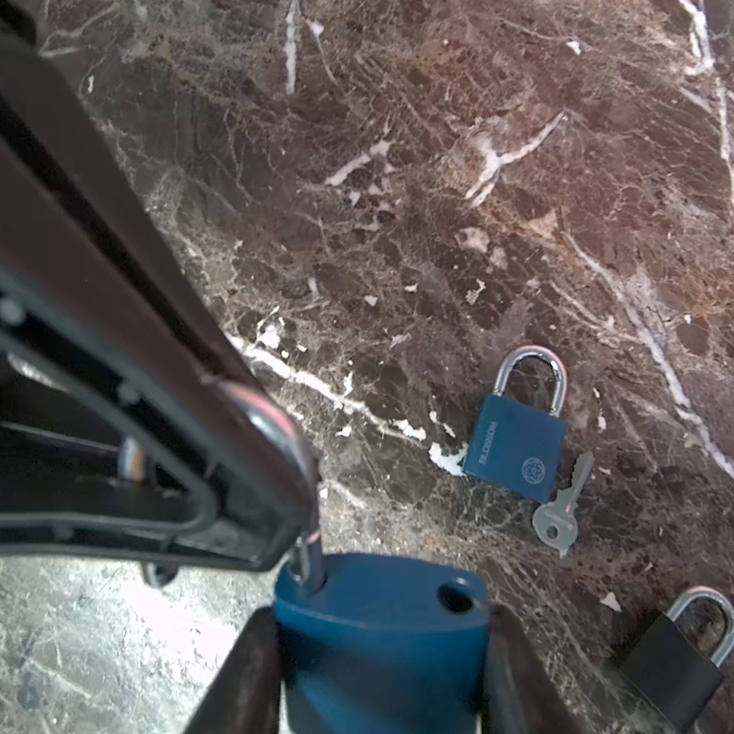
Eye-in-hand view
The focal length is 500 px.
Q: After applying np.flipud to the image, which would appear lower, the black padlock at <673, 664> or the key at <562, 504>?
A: The key
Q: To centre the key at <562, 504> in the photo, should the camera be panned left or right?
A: Right
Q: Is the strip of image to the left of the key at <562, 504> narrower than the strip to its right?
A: No
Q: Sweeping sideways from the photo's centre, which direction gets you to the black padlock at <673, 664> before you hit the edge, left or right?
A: Right
